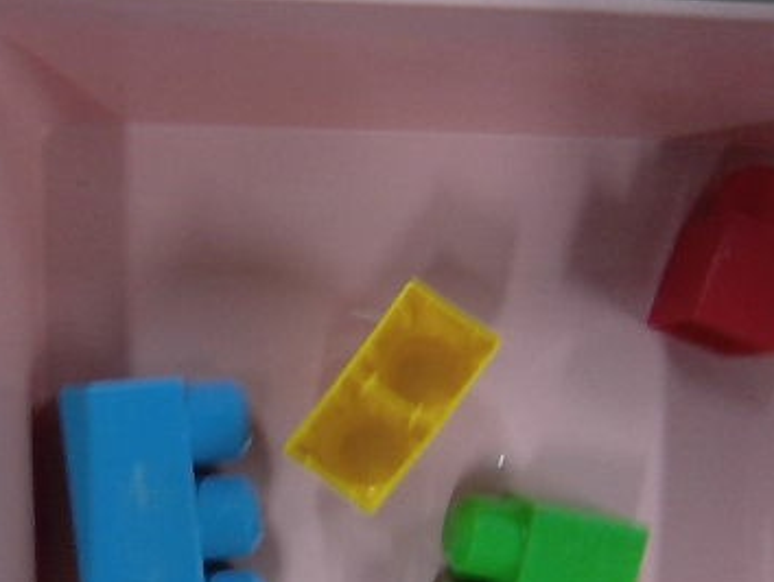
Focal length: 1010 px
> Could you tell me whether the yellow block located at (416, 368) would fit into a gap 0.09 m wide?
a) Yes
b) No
a)
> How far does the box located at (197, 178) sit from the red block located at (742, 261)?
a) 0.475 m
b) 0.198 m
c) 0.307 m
b)
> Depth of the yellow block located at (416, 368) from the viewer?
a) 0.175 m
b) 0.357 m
b)
